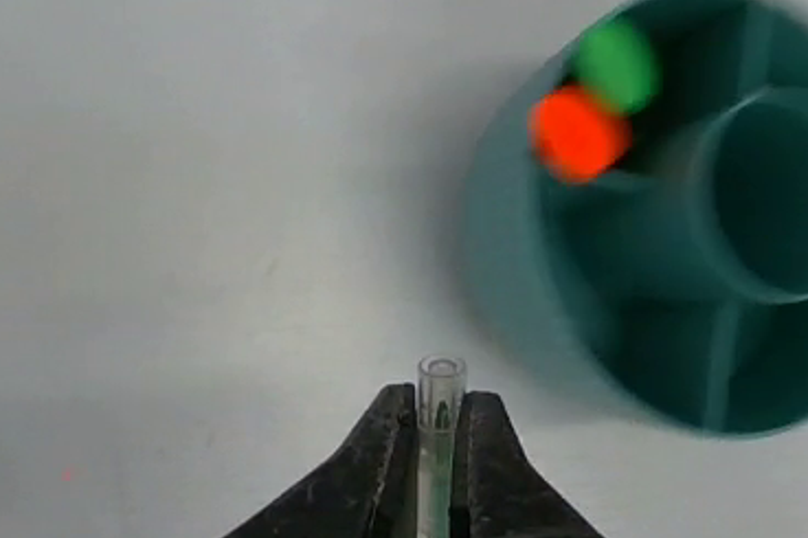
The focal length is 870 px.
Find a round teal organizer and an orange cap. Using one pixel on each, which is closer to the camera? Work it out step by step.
Round teal organizer: pixel (703, 288), depth ≈ 26.8 cm
Orange cap: pixel (582, 139), depth ≈ 23.9 cm
Compare the depths: 23.9 < 26.8
Closer: orange cap
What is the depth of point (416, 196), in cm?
34.2
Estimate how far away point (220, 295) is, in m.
0.32
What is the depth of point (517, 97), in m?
0.29
